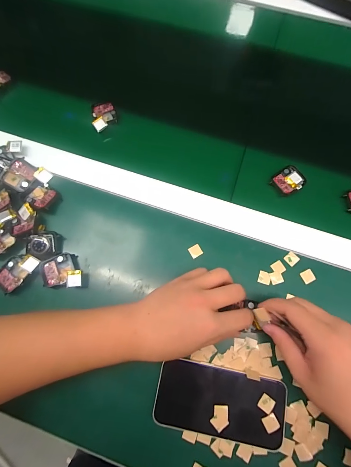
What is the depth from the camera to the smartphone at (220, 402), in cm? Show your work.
Edges: (157, 390), (284, 418)
Real span across the line of sight ≈ 15.0 cm
Span in the image = √((284 − 157)² + (418 − 390)²) = 130 px
Focal length ≈ 240 px
Depth = focal length × real span / span in the image = 240 × 15.0 / 130 = 27.7 cm
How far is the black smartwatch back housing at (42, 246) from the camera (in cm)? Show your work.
Edges: (25, 245), (62, 245)
Real span across the line of sight ≈ 4.8 cm
Span in the image = 62 − 25 = 37 px
Depth = focal length × real span / span in the image = 240 × 4.8 / 37 = 31.1 cm
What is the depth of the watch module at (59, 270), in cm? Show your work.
Edges: (41, 270), (81, 270)
Real span across the line of sight ≈ 5.2 cm
Span in the image = 81 − 41 = 40 px
Depth = focal length × real span / span in the image = 240 × 5.2 / 40 = 31.2 cm
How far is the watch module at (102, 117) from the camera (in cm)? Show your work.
Edges: (99, 103), (99, 132)
Real span across the line of sight ≈ 4.5 cm
Span in the image = 132 − 103 = 29 px
Depth = focal length × real span / span in the image = 240 × 4.5 / 29 = 37.2 cm
